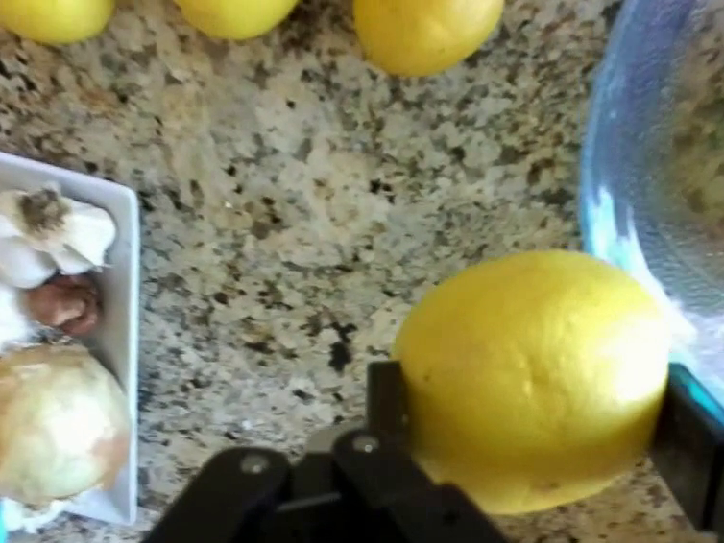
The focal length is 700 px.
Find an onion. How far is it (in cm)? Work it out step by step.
Pixel: (38, 425)
Edges: (13, 352), (69, 497)
Apparent span = √((69 − 13)² + (497 − 352)²) = 155 px
Real span ≈ 8.5 cm
Distance from the camera = focal length × real span ÷ apparent span = 700 × 8.5 ÷ 155 = 38.4 cm
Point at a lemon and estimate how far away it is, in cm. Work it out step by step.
Pixel: (530, 351)
Edges: (408, 404), (668, 355)
Apparent span = √((668 − 408)² + (404 − 355)²) = 265 px
Real span ≈ 5.7 cm
Distance from the camera = focal length × real span ÷ apparent span = 700 × 5.7 ÷ 265 = 15.1 cm
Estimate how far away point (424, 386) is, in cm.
14.3
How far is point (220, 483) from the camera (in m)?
0.11
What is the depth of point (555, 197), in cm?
36.2
